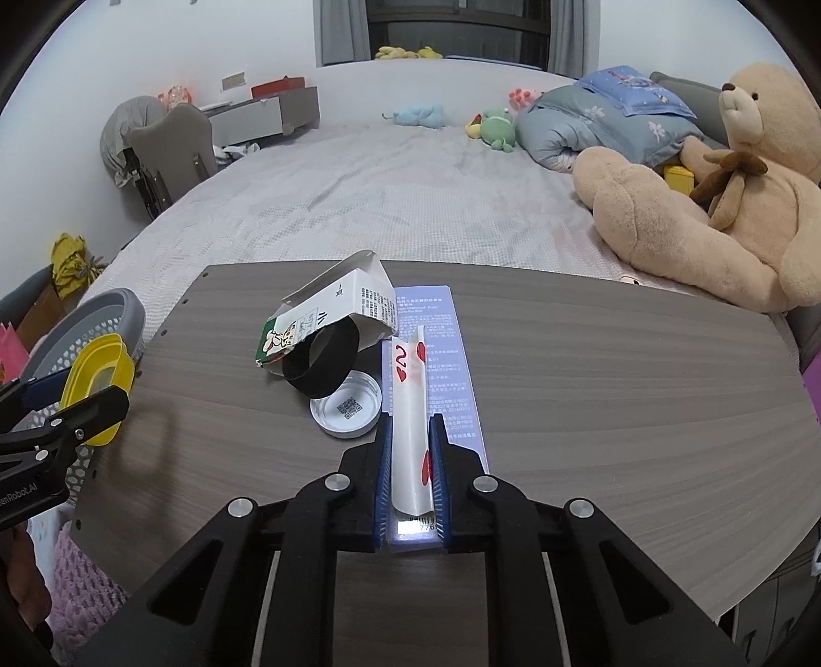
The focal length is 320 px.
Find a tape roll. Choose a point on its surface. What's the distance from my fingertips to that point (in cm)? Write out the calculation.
Where the fingertips would meet: at (413, 429), depth ≈ 12.9 cm
Tape roll: at (317, 376), depth ≈ 14.9 cm
Forward = object depth − fingertip depth = 14.9 − 12.9 = 2.0 cm
Right of the fingertips ≈ -4.7 cm
Down from the fingertips ≈ -2.0 cm
Total distance = √(forward² + right² + down²) = √(2.0² + (-4.7)² + (-2.0)²) = 5.5 cm
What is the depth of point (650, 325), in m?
0.22
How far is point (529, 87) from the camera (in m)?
1.10
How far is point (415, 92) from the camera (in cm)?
121.6
